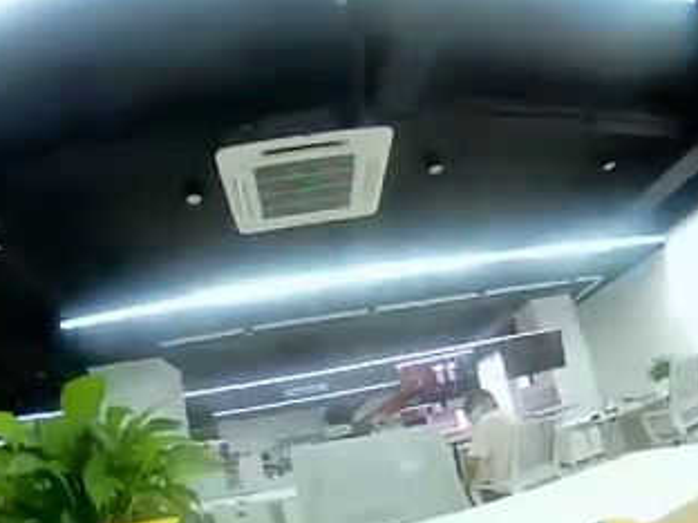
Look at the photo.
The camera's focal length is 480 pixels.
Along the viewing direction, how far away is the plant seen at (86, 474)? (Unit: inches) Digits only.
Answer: 15.2
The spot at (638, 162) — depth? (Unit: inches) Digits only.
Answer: 136.8
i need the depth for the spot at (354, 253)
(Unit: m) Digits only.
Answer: 3.982
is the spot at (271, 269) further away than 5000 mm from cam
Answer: Nope
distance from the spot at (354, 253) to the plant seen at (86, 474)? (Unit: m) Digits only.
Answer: 3.620
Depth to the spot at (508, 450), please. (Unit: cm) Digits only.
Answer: 242.9
